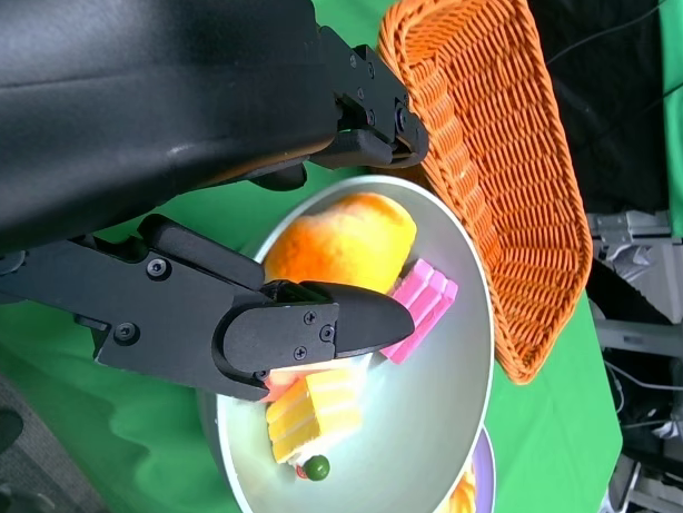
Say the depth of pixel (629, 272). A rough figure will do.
Somewhere near 204 centimetres.
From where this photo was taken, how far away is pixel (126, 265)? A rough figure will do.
Looks like 9 centimetres.
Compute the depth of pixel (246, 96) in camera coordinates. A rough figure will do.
8 centimetres from the camera.
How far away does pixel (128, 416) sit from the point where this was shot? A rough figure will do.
Estimated at 24 centimetres.
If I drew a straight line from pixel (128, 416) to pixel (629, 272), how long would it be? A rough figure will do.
I get 233 centimetres.
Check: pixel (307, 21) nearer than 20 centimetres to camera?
yes
